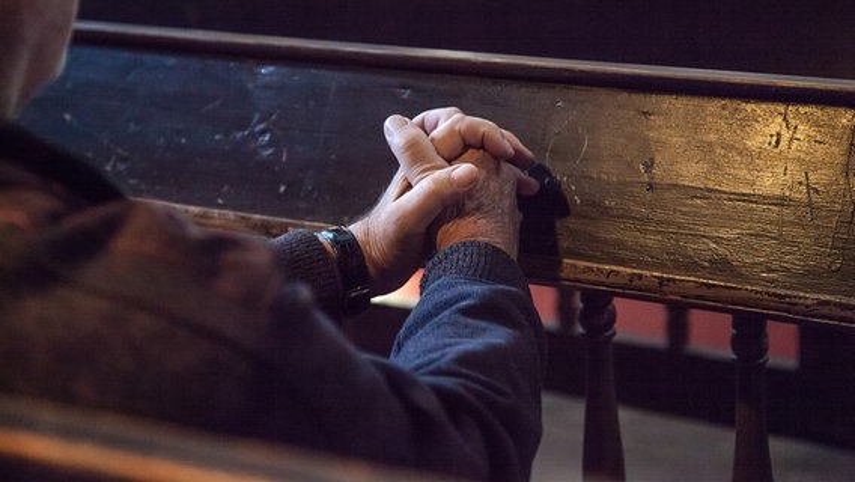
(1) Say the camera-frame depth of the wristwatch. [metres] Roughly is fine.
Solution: about 1.4 metres
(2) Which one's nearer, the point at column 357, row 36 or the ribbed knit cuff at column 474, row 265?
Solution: the ribbed knit cuff at column 474, row 265
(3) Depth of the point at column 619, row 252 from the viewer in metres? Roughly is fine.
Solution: about 1.4 metres
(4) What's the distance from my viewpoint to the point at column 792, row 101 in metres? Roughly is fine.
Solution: about 1.4 metres
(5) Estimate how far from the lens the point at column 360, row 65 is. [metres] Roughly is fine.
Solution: about 1.6 metres
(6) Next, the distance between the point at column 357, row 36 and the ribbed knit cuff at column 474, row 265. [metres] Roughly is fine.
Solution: about 0.4 metres
